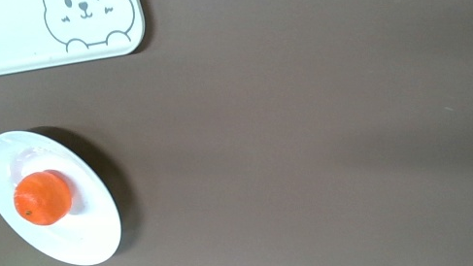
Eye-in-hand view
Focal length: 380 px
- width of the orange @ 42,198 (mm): 72
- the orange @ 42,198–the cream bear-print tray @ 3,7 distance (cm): 23.3
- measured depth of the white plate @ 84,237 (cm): 56.7
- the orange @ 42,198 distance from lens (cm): 49.2
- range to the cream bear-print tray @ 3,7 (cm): 42.5
